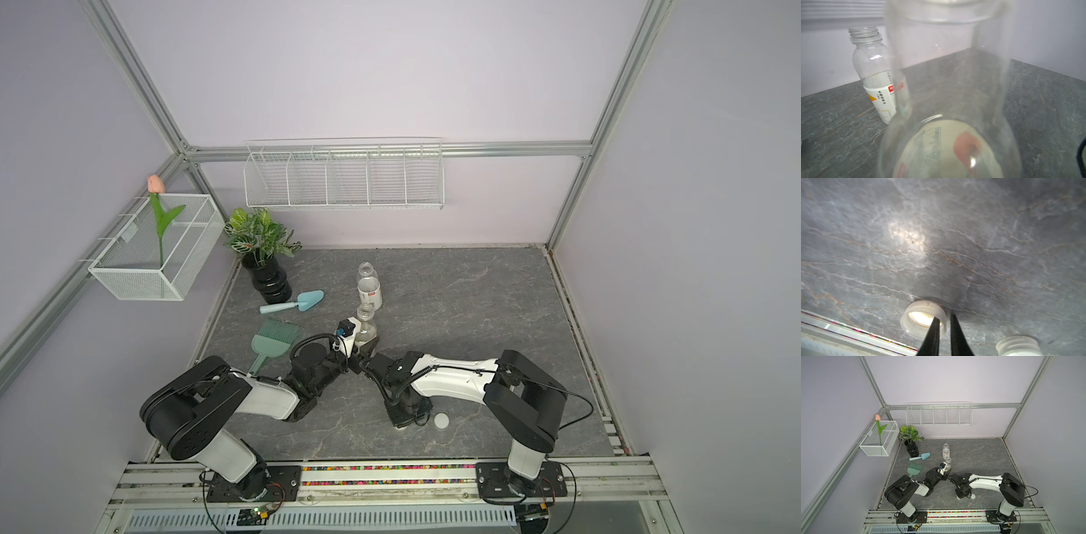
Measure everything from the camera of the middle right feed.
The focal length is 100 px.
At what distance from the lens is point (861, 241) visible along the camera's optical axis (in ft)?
0.221

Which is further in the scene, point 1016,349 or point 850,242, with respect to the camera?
point 1016,349

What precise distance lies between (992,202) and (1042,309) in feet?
0.289

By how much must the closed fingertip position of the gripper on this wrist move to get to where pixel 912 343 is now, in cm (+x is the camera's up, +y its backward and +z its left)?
(-4.4, -3.3, 4.2)

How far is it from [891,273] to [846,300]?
0.067 metres

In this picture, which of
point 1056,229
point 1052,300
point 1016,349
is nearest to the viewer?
point 1056,229

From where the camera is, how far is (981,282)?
7.3cm

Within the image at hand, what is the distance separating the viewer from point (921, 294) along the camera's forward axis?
0.085 meters

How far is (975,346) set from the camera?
0.386 ft

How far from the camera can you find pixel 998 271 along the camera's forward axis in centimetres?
6.8

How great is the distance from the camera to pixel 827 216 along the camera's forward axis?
62mm

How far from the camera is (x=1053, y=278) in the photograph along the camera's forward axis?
6.6 centimetres

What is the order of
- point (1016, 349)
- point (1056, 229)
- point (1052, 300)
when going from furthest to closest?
point (1016, 349)
point (1052, 300)
point (1056, 229)

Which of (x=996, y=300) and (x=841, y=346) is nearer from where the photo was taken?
(x=996, y=300)

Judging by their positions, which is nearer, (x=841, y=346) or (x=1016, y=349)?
(x=1016, y=349)

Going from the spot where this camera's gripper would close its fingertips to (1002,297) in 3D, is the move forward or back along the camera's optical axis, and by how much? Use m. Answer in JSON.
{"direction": "back", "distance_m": 0.017}

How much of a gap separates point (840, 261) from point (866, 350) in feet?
0.545

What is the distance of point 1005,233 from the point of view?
0.184 ft

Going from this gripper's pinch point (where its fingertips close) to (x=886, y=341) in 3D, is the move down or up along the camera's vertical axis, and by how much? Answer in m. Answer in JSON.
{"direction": "down", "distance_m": 0.055}

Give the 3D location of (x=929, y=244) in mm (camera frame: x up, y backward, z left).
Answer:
(12, -64, 9)

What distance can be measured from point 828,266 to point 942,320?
10.3 cm

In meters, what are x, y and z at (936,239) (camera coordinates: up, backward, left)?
(0.014, -0.062, 0.005)

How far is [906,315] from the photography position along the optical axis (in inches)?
3.72

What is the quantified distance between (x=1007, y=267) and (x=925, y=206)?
0.203ft

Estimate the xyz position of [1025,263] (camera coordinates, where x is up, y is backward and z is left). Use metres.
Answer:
(0.001, -0.063, -0.051)

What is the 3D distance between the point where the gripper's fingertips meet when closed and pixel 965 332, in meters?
0.029

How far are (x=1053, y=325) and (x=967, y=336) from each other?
0.077 meters
